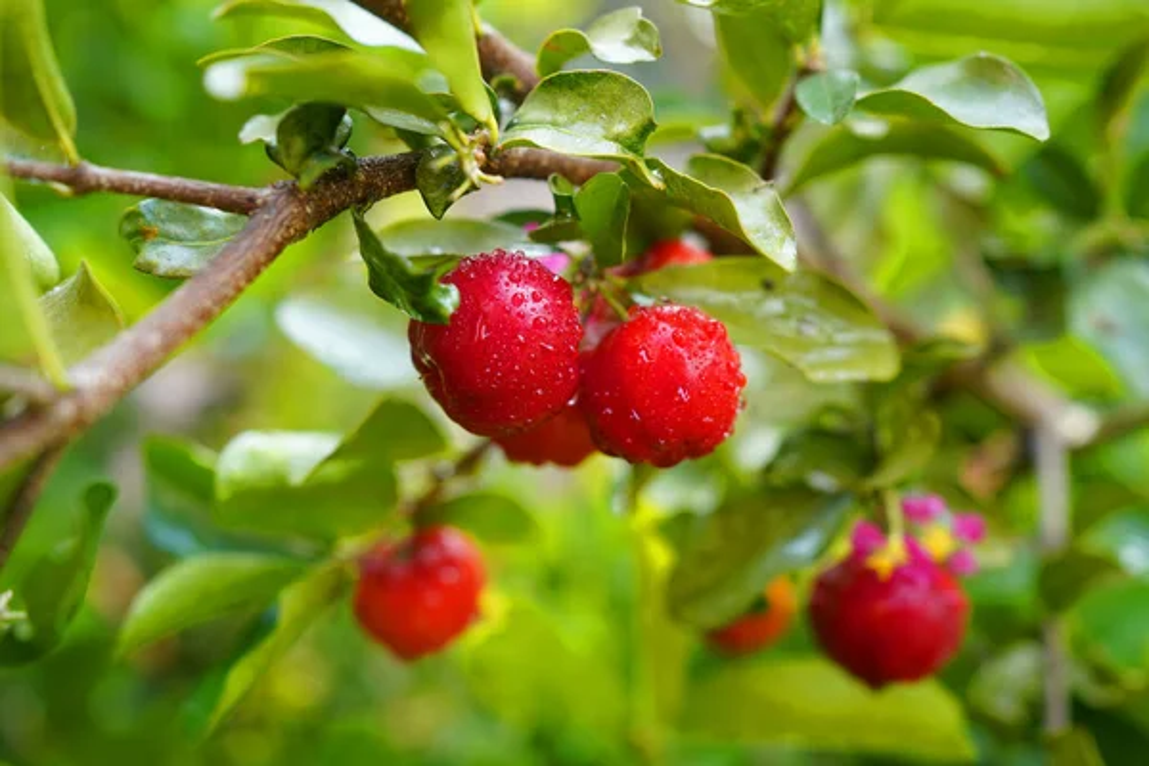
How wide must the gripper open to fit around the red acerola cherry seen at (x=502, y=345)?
approximately 2.0 centimetres
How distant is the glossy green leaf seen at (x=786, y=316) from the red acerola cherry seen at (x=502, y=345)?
approximately 4.9 centimetres
